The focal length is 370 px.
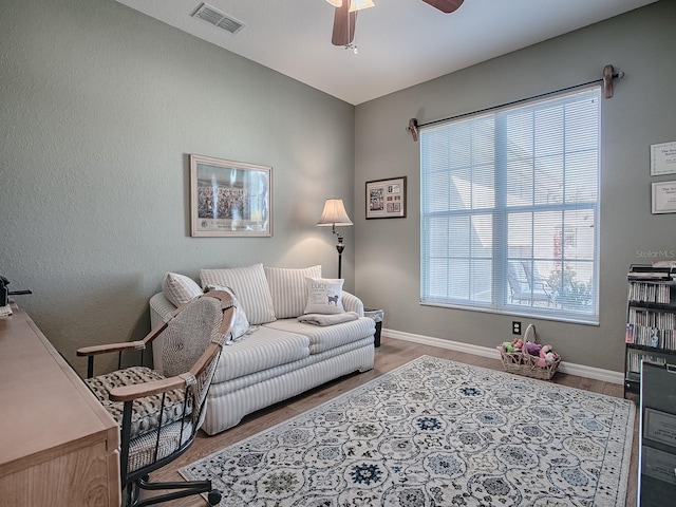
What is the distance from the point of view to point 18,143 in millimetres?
2271

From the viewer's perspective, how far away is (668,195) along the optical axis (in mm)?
2684

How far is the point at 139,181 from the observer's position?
279cm

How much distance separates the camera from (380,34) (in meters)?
3.06

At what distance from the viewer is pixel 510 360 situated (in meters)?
3.14

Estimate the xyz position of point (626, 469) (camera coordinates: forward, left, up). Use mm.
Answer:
(1793, -1395, -1043)

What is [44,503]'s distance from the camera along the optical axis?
0.70 m

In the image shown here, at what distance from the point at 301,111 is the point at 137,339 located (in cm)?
272

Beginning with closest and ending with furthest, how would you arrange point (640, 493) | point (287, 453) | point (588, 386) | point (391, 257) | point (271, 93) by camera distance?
point (640, 493)
point (287, 453)
point (588, 386)
point (271, 93)
point (391, 257)

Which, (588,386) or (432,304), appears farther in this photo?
(432,304)

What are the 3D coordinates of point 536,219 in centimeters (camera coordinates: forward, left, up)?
(337, -180, 31)

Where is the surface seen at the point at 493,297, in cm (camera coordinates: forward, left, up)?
(364, -153, -43)

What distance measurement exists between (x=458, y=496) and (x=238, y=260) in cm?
256

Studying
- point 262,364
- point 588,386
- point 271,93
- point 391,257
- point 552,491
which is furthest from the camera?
point 391,257

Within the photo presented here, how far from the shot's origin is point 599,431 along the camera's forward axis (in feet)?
7.08

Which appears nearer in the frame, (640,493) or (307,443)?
(640,493)

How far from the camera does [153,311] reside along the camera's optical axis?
2.60 m

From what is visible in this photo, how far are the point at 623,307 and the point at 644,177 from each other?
1.00 metres

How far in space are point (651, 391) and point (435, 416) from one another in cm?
114

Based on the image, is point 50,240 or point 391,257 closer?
point 50,240

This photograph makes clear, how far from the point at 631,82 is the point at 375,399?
3075mm

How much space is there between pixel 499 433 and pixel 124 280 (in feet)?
8.84

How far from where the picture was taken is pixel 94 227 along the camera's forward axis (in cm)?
257
